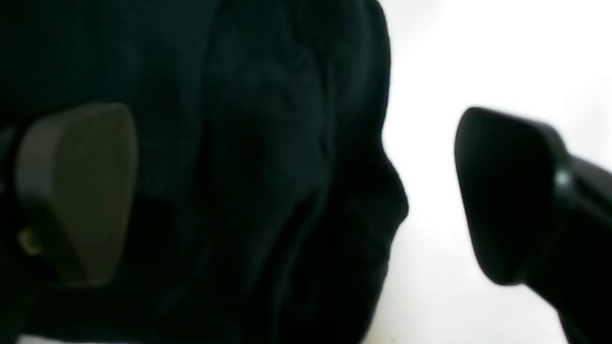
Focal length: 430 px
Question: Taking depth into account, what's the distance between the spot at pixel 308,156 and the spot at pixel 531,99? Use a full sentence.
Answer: The 3D distance between the spot at pixel 308,156 and the spot at pixel 531,99 comes to 103 mm.

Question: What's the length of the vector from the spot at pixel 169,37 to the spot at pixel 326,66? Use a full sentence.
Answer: As the crow flies, the spot at pixel 169,37 to the spot at pixel 326,66 is 48 mm.

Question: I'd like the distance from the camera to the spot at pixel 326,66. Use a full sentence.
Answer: Relative to the camera, the spot at pixel 326,66 sits at a depth of 128 mm.

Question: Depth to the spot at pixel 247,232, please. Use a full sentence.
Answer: The distance from the camera to the spot at pixel 247,232 comes out to 124 mm.

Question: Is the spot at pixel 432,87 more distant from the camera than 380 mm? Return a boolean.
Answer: False

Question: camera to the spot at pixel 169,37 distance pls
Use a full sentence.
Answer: The scene depth at the spot at pixel 169,37 is 124 mm.

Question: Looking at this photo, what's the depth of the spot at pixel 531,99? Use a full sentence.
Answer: From the lens, the spot at pixel 531,99 is about 171 mm away.

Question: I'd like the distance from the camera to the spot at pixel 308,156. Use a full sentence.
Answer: The z-distance from the camera to the spot at pixel 308,156 is 126 mm.

